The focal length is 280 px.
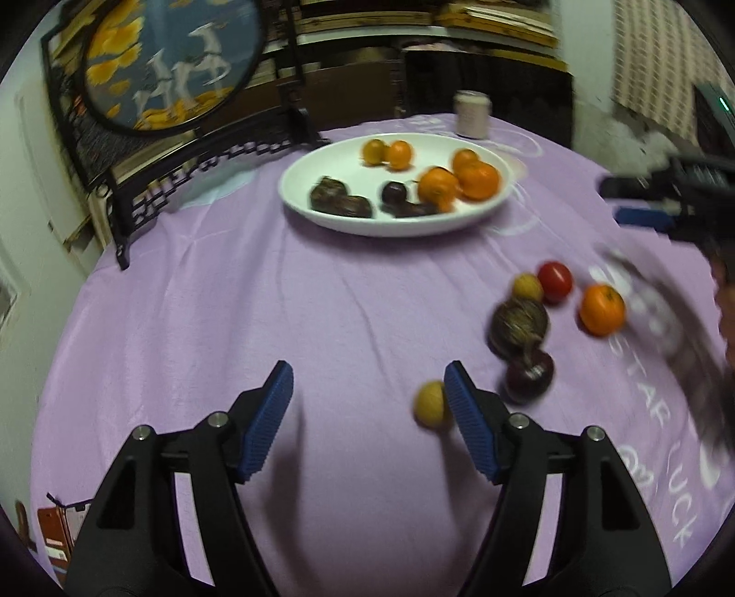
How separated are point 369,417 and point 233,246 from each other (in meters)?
0.221

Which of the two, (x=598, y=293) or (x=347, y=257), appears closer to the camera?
(x=598, y=293)

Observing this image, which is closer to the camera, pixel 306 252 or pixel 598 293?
pixel 598 293

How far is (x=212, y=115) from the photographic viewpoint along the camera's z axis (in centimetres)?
32.4

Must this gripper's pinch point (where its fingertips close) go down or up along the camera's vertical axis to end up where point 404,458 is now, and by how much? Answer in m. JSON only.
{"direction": "down", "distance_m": 0.049}

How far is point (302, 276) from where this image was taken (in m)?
0.221

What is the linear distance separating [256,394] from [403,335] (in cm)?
10.6

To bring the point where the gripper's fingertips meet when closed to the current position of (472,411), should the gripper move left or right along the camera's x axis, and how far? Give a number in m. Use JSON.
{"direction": "right", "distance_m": 0.035}

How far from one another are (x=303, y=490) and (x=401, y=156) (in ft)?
1.130

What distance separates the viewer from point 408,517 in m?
0.101

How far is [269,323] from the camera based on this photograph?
0.627ft

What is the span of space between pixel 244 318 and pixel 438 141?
33.9 centimetres

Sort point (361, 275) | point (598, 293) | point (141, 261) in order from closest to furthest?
1. point (598, 293)
2. point (361, 275)
3. point (141, 261)

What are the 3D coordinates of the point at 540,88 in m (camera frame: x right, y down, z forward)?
(0.980, -1.148, 1.061)

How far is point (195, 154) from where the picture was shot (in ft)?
1.127

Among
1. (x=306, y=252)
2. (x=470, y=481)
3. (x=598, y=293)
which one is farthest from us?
(x=306, y=252)

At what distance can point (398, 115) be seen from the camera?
101.5cm

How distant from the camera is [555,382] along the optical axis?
137 mm

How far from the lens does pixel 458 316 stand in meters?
0.180

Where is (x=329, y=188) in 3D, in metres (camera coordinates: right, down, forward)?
(-0.037, -0.100, 0.259)

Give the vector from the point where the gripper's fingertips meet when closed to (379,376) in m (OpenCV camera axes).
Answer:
(0.007, 0.014, 0.027)

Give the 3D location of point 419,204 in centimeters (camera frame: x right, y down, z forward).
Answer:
(4.3, -7.1, 22.1)

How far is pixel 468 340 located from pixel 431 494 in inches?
3.73

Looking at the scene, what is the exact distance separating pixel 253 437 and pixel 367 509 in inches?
3.07

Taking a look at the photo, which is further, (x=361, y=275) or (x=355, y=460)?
(x=361, y=275)

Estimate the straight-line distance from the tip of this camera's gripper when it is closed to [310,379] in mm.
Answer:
47

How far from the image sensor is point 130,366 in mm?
172
